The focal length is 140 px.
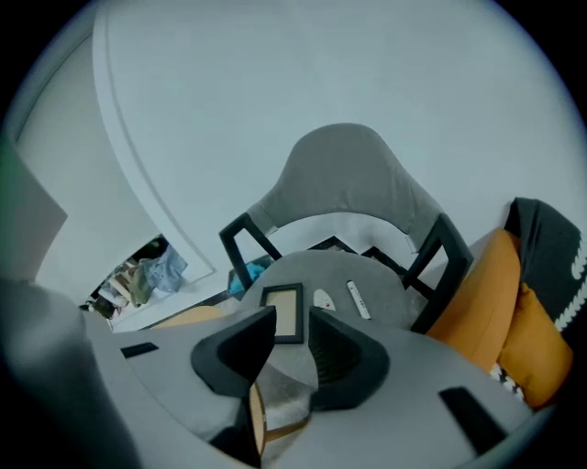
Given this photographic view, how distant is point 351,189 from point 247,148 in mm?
504

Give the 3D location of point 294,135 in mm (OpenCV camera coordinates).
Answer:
(6, -515, 605)

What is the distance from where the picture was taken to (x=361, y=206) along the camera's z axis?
40.6cm

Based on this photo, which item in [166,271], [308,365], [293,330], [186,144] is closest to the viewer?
[308,365]

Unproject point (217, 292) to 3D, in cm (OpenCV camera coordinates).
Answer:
(-55.3, 40.2, 90.2)

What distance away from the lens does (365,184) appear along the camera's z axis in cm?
36.4

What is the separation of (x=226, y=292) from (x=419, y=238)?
1.062 metres

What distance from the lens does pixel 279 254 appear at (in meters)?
0.559

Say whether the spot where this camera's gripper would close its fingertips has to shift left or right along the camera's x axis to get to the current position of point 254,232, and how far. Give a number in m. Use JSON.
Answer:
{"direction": "left", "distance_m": 0.122}

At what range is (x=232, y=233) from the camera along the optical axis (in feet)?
1.231

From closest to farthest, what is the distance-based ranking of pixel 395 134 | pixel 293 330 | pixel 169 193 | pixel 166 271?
pixel 293 330 → pixel 395 134 → pixel 169 193 → pixel 166 271

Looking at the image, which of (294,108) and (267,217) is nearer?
(267,217)

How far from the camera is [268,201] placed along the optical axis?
451 mm

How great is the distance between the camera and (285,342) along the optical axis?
250 mm

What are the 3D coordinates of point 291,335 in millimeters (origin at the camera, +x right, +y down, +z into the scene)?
(-5, 206, 256)

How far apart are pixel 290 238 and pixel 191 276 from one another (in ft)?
2.256

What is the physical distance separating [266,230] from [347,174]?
1.047 feet

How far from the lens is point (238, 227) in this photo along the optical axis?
392mm

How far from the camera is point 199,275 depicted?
0.775 metres

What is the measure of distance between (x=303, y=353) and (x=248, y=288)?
28.3 cm

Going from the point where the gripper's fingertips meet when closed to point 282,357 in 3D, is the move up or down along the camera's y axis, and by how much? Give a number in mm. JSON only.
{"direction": "down", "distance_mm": 195}

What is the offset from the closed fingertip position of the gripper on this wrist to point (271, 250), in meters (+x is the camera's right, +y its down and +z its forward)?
(-0.077, -0.003, 0.423)

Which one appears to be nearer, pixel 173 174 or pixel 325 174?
pixel 325 174

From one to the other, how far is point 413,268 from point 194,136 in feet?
2.975

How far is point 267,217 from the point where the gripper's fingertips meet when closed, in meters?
0.382

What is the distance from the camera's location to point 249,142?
555mm

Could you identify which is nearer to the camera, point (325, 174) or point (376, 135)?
point (376, 135)
